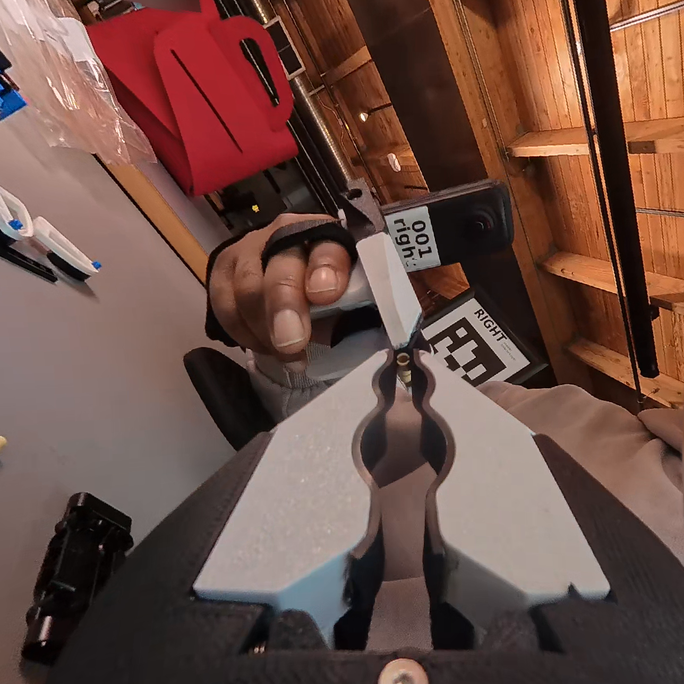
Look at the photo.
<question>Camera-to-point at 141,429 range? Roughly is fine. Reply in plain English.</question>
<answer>The distance between the camera and the point at 141,429 comes out to 24 cm.</answer>
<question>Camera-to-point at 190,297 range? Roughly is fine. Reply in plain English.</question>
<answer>The distance between the camera and the point at 190,297 comes out to 55 cm.</answer>
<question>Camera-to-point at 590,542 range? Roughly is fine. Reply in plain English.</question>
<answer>The distance between the camera and the point at 590,542 comes out to 6 cm.</answer>
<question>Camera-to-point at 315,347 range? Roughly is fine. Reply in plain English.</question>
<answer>The distance between the camera and the point at 315,347 comes out to 25 cm.</answer>
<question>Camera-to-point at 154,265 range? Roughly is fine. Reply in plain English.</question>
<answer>The distance between the camera and the point at 154,265 comes out to 50 cm.</answer>
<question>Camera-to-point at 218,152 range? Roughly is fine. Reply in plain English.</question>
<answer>The distance between the camera and the point at 218,152 comes out to 96 cm.</answer>
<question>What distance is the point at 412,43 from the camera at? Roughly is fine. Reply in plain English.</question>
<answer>From the viewpoint of this photo, the point at 412,43 is 386 cm away.</answer>
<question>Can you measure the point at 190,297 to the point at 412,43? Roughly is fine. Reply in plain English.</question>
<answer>distance from the point at 190,297 to the point at 412,43 is roughly 415 cm</answer>
